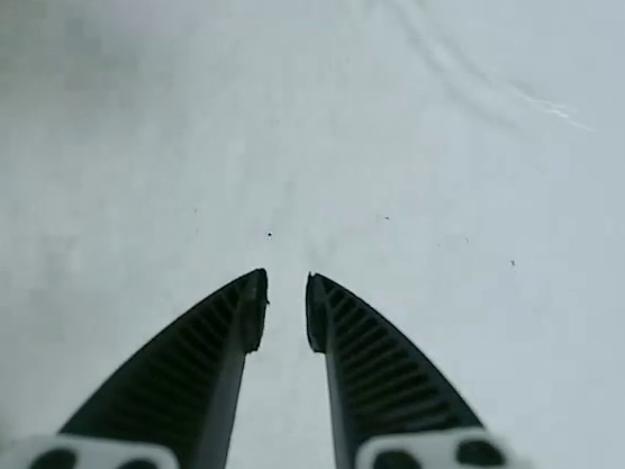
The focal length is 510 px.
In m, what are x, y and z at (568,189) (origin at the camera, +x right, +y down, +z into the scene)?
(0.124, -0.022, 0.247)

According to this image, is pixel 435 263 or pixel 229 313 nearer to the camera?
pixel 229 313

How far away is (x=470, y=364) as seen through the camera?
247 millimetres

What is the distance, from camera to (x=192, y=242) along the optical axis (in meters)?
0.21

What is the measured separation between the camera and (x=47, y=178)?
7.70 inches

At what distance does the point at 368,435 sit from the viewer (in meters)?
0.09

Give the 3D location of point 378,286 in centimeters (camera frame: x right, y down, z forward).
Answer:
(3.0, 2.4, 23.2)

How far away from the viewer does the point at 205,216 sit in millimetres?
210

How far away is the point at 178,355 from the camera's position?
0.10 meters

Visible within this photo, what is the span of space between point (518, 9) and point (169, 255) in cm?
18.7

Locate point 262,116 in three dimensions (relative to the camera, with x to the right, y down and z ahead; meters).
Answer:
(-0.021, -0.049, 0.210)

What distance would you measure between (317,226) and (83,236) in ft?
0.31

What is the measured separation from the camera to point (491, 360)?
249 mm

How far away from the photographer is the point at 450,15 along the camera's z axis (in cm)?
22.0

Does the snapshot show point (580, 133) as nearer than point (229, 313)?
No

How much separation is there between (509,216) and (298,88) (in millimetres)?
117

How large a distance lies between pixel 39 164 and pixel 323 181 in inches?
4.40

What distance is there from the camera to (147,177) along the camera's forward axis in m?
0.20

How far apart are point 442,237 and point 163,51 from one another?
144 mm

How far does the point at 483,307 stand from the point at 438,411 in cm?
16.5
